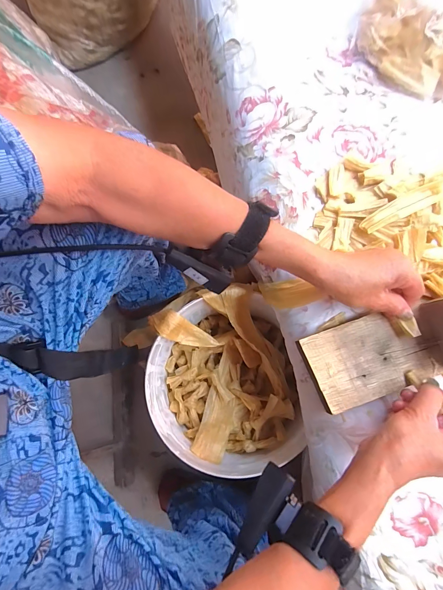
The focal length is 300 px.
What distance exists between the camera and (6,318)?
0.298 m

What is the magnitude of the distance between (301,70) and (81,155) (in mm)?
335

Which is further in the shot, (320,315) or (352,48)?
(352,48)

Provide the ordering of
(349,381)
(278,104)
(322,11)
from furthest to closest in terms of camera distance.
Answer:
(322,11), (278,104), (349,381)

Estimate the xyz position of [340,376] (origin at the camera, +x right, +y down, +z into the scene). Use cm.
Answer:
(12.6, 8.7, 31.2)

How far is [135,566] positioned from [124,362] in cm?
27.0

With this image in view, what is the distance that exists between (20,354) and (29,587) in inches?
7.88

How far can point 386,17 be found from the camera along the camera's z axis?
395 millimetres

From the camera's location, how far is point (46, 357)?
31.7 cm

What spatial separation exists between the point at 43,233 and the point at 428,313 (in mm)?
396

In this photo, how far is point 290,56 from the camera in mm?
402

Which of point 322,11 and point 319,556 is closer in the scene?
point 319,556

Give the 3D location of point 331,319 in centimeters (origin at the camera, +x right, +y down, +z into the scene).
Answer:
(12.5, 2.9, 33.6)

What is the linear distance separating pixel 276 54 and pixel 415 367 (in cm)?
42.0

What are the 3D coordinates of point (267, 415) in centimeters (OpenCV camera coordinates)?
(7.0, 18.4, 44.8)

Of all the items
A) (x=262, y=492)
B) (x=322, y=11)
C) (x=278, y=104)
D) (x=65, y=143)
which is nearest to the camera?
(x=65, y=143)

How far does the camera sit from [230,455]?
0.458 metres

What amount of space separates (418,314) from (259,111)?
0.316 meters

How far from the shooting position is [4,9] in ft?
2.166

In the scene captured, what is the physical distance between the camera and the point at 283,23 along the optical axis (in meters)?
0.417

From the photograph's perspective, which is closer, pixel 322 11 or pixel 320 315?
pixel 320 315

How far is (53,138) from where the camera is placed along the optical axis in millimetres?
199

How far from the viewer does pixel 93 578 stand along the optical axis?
0.828 ft
